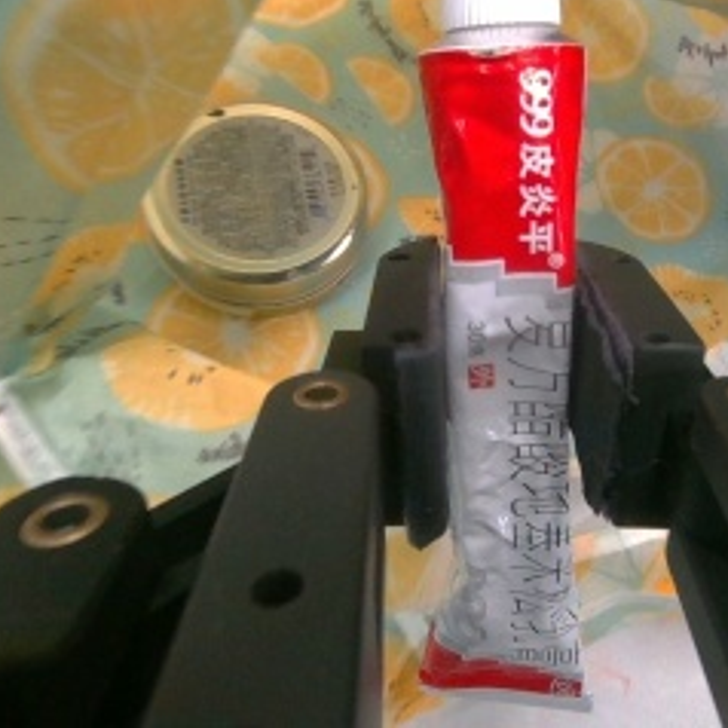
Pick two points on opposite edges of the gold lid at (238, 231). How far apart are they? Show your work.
Actual size ≈ 6.8 cm
Edges: (186, 284), (335, 135)
Apparent size = √((335 − 186)² + (284 − 135)²) = 211 px
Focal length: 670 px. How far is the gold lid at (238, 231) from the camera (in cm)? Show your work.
Depth = focal length × actual size ÷ apparent size = 670 × 6.8 ÷ 211 = 21.6 cm
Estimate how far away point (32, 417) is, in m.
0.137
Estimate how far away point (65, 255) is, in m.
0.147
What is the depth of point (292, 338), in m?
0.214
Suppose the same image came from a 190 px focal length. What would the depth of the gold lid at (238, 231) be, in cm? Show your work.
Depth = focal length × actual size ÷ apparent size = 190 × 6.8 ÷ 211 = 6.1 cm
